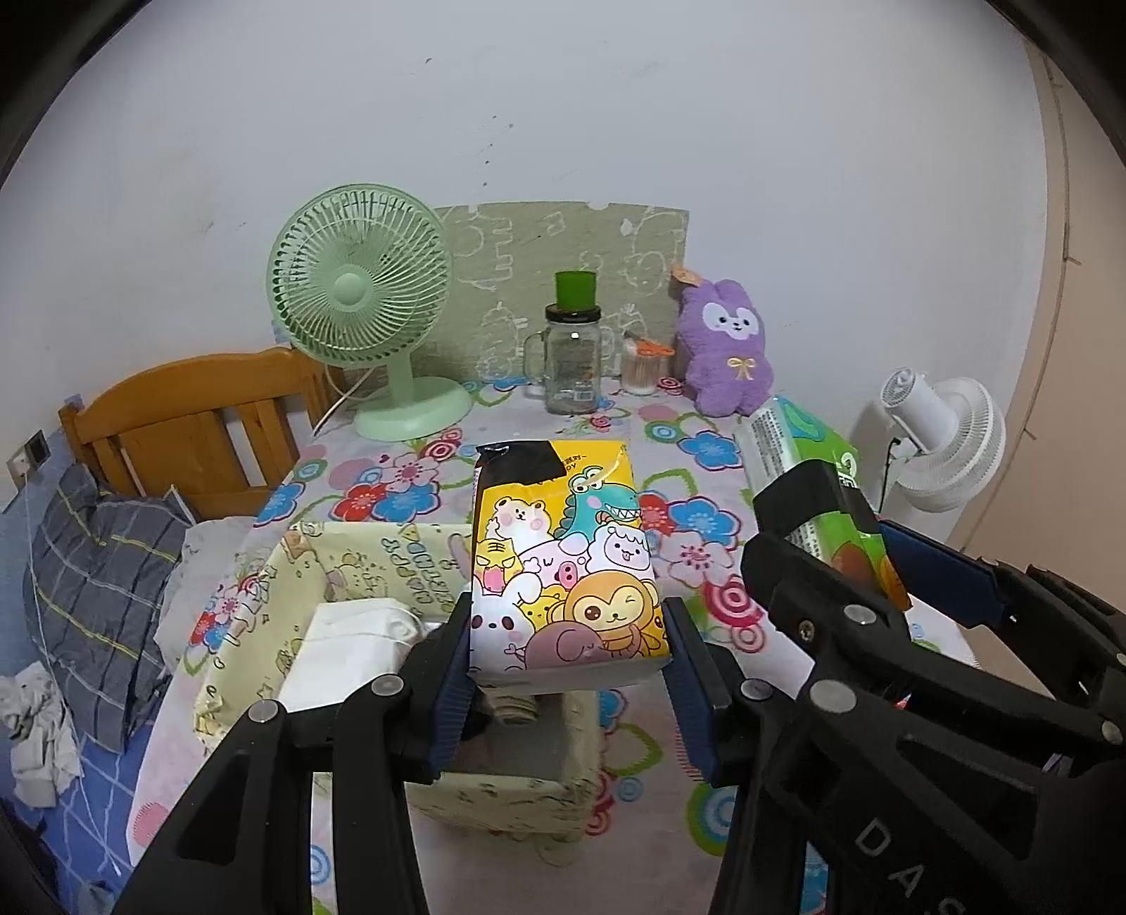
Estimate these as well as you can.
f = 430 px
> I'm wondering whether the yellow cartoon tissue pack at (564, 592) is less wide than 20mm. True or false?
False.
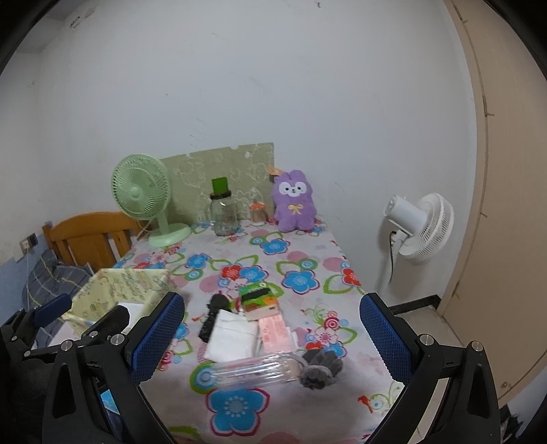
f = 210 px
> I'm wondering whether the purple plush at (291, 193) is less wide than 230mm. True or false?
True.
